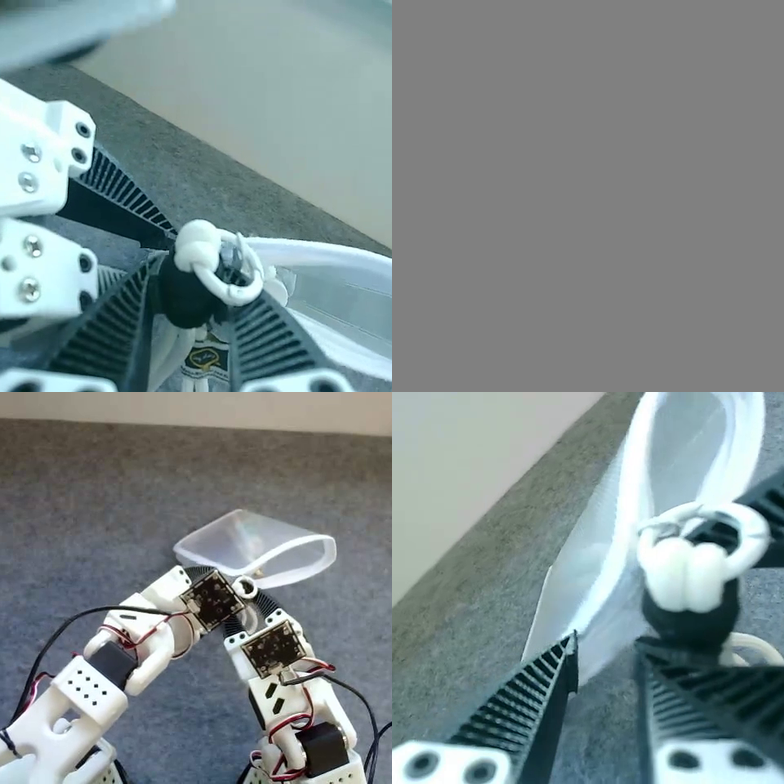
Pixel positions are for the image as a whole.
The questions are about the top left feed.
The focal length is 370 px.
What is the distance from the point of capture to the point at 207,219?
40.7cm

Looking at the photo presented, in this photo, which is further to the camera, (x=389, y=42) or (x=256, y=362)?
(x=389, y=42)

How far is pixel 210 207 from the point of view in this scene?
425mm

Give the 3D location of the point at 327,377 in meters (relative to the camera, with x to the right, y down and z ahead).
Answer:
(0.026, 0.036, 0.073)

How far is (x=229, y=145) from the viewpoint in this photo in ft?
1.72

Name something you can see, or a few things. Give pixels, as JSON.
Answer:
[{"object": "knotted white cord", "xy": [200, 243]}]

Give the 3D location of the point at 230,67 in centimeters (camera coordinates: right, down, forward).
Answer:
(4.5, -16.6, 47.4)

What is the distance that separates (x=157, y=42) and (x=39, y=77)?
0.18m

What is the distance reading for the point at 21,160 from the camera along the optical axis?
0.09m

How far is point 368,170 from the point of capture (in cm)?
44.9

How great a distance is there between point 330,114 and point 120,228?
370mm

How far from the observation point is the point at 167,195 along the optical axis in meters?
0.42

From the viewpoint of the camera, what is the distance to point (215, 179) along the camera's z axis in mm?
476

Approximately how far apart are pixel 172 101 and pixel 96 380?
19.43 inches

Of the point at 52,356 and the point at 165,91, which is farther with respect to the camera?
the point at 165,91

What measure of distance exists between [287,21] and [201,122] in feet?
0.58

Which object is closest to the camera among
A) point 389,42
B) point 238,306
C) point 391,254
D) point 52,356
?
point 52,356

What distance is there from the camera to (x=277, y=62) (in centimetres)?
44.3
